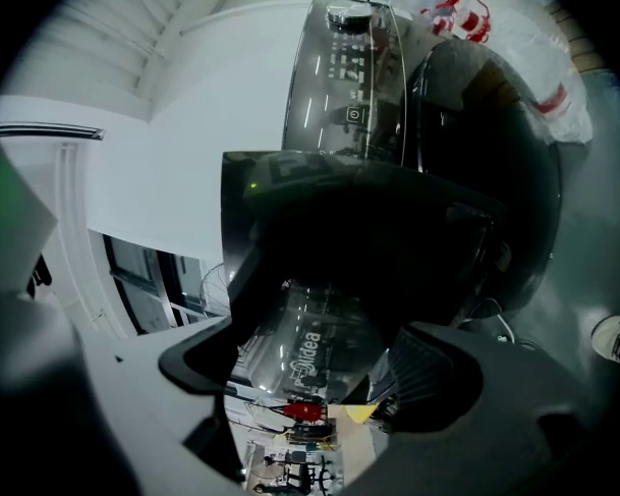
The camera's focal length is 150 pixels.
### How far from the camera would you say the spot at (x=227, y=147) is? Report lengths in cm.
83.3 cm.

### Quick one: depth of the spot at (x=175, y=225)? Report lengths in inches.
39.2 in.

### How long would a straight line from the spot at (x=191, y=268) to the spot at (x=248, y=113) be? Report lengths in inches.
70.7 in.

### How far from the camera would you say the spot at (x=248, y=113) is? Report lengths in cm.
76.5 cm.

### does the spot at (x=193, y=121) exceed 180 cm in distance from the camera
No.

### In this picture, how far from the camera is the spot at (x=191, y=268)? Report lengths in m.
1.642 m.

